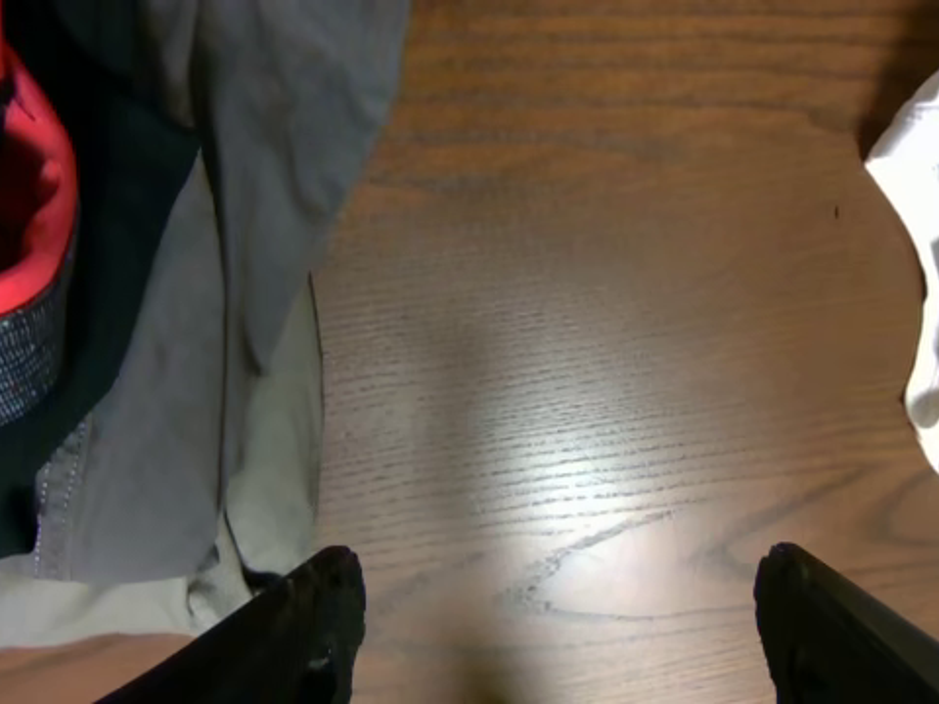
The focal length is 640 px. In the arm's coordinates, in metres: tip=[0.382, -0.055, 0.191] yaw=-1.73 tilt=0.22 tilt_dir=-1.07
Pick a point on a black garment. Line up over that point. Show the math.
Black garment: pixel (134, 147)
Where the gripper would land: (481, 289)
Error right in the picture ≈ -0.096 m
Error up in the picture ≈ 0.061 m
Picture right, in the arm's axes = (cos(yaw), sin(yaw)) = (cos(-1.73), sin(-1.73)) = (-0.159, -0.987)
Picture up, in the arm's axes = (-sin(yaw), cos(yaw)) = (0.987, -0.159)
Move = error right · picture right + error up · picture up = -0.096 · (-0.159, -0.987) + 0.061 · (0.987, -0.159) = (0.075, 0.085) m
Target = tip + move = (0.382, -0.055) + (0.075, 0.085) = (0.457, 0.030) m
Length of the move = √(0.075² + 0.085²) = 0.113 m
Lined up already (within 0.02 m)? 0.113 ≥ 0.02, so no
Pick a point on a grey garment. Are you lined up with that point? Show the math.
Grey garment: pixel (272, 71)
Where the gripper would land: (481, 289)
Error right in the picture ≈ -0.070 m
Error up in the picture ≈ 0.085 m
Picture right, in the arm's axes = (cos(yaw), sin(yaw)) = (cos(-1.73), sin(-1.73)) = (-0.159, -0.987)
Picture up, in the arm's axes = (-sin(yaw), cos(yaw)) = (0.987, -0.159)
Move = error right · picture right + error up · picture up = -0.070 · (-0.159, -0.987) + 0.085 · (0.987, -0.159) = (0.095, 0.056) m
Target = tip + move = (0.382, -0.055) + (0.095, 0.056) = (0.477, 0.001) m
Length of the move = √(0.095² + 0.056²) = 0.110 m
Lined up (within 0.02 m)? 0.110 ≥ 0.02, so no
